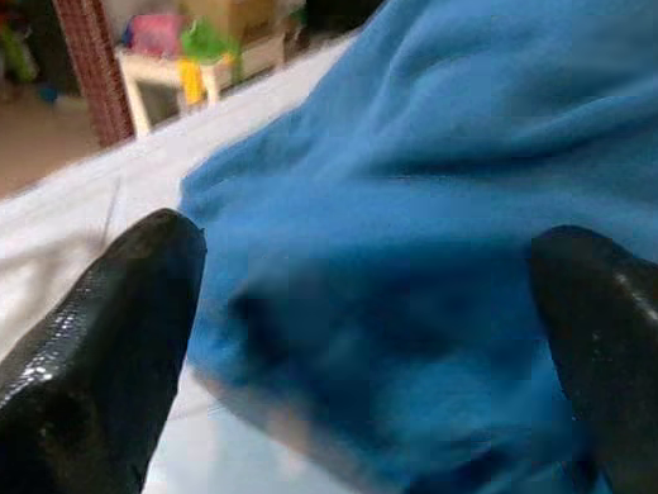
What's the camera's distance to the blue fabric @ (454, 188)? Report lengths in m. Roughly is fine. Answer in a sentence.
Relative to the camera, the blue fabric @ (454, 188) sits at a depth of 0.11 m.

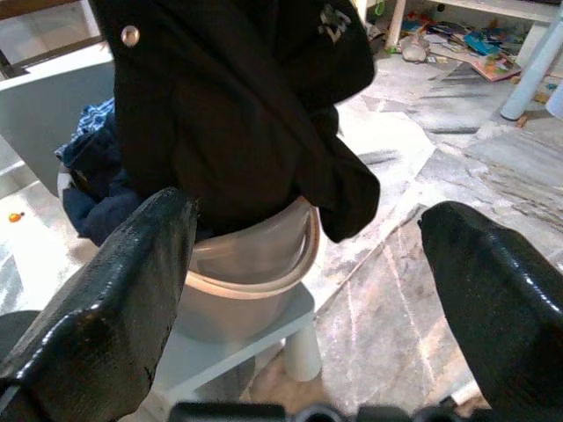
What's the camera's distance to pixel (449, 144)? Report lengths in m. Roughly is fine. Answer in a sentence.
Relative to the camera, pixel (449, 144) sits at a depth of 1.27 m.

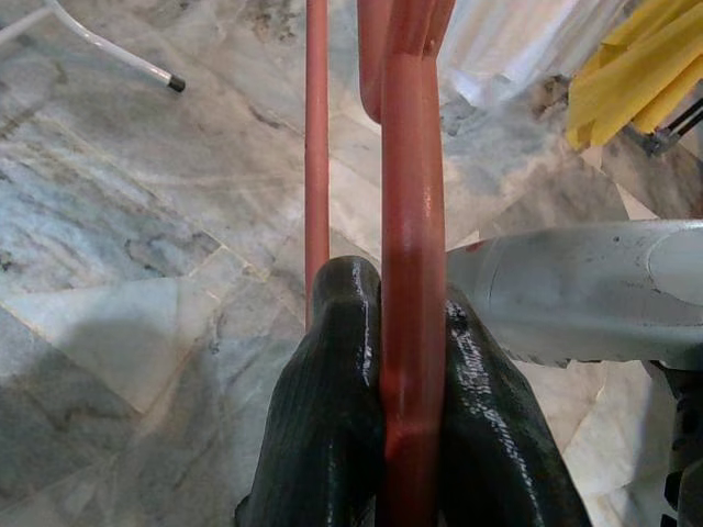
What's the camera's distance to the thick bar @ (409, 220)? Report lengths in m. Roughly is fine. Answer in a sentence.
Relative to the camera, the thick bar @ (409, 220) sits at a depth of 0.06 m.

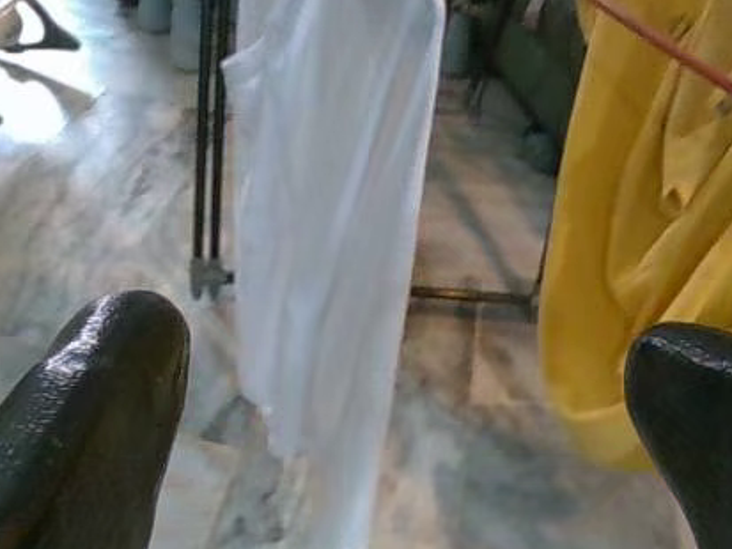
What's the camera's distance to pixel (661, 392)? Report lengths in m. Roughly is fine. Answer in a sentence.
Relative to the camera, pixel (661, 392) sits at a depth of 0.09 m.

